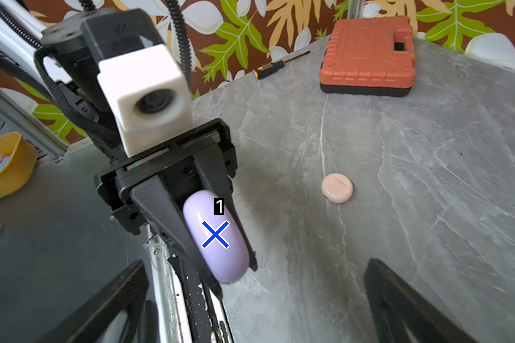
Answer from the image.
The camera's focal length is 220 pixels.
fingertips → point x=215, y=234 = 1.1 in
